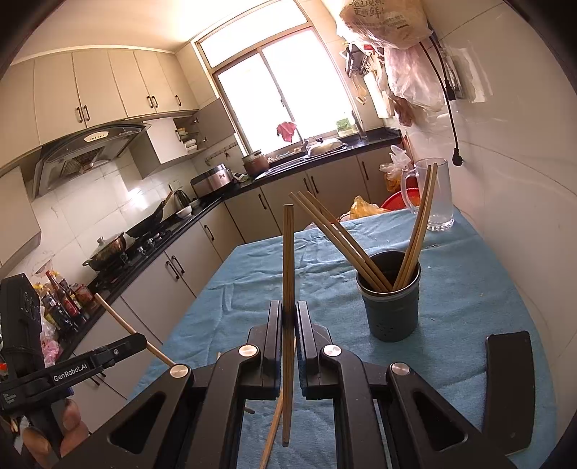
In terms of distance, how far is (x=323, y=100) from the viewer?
1.65 metres

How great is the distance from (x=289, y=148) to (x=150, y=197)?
1366 mm

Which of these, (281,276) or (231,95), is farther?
(231,95)

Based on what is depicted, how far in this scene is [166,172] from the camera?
1.84m

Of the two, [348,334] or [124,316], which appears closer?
[348,334]

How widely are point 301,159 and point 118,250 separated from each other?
4.664 ft

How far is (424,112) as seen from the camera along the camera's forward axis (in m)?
0.61

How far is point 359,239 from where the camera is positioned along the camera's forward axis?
508 millimetres

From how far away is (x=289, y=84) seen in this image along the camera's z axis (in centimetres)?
164.0

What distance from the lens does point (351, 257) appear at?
0.26m

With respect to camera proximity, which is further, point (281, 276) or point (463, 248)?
point (281, 276)

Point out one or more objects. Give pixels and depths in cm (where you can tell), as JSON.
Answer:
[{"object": "glass mug", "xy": [438, 195]}, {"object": "black phone", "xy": [509, 382]}, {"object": "holder", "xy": [391, 298], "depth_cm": 21.5}]

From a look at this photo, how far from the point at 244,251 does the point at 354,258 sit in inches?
19.61

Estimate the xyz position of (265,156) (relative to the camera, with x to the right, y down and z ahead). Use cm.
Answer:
(-18.1, -92.3, 206.6)

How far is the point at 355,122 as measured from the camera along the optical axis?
1610 mm

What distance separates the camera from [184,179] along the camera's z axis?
2075mm

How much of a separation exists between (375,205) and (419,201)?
213 mm

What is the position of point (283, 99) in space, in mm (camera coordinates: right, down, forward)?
(-5, -1392, 1719)
